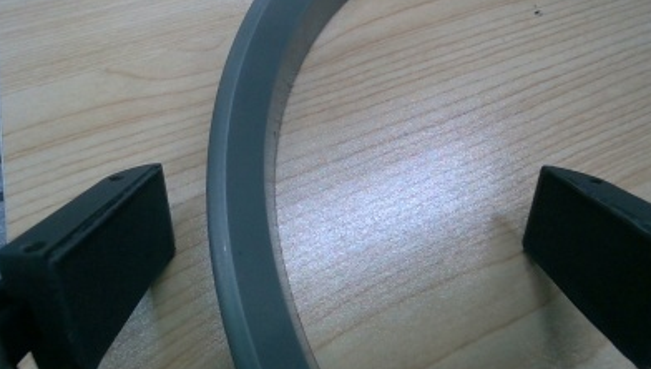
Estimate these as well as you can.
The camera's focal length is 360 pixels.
### Looking at this photo, what's the depth of the point at (80, 42)? Spell it out.
Twelve centimetres.

### Judge whether the point at (600, 12) lies more than 6 centimetres away from the camera.
Yes.

### Estimate, in the real 3D scene, the distance from the point at (600, 12) to the point at (110, 162). Spell it out.
Eighteen centimetres.

### Find the depth of the point at (2, 331). Spell it out.
Five centimetres.

### What is the distance between the camera and the point at (110, 162)? Spell it out.
Ten centimetres.

### Range to the point at (306, 127)? Spell it out.
Eleven centimetres.

### Can you measure the point at (553, 263) to the point at (306, 127)? Spell it out.
Seven centimetres.

### Need depth of the point at (553, 263) from the camera. Spell it out.
Eight centimetres.

